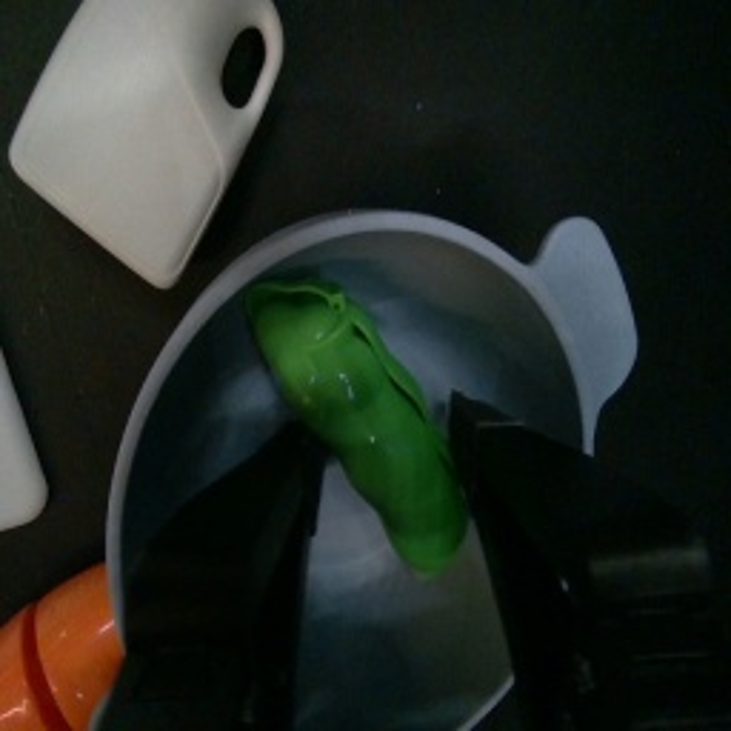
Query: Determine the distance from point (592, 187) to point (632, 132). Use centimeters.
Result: 2.2 cm
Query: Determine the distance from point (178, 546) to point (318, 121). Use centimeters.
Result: 10.6 cm
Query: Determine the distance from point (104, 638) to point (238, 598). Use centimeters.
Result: 9.1 cm
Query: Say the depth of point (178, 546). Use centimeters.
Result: 7.4 cm
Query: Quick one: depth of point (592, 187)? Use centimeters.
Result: 17.1 cm
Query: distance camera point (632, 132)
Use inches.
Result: 6.7 in
